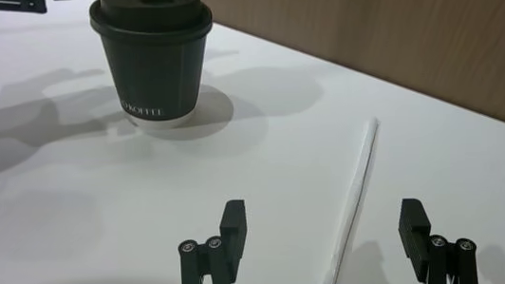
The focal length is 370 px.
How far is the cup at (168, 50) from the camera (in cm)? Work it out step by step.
True size ≈ 7.2 cm
Endpoints: (104, 50), (204, 50)
Size in the image = 204 - 104 = 100 px
Distance from the camera = focal length * true size / size in the image = 370 * 7.2 / 100 = 26.6 cm
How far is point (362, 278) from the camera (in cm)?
24.6
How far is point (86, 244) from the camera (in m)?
0.23
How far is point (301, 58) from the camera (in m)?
0.48
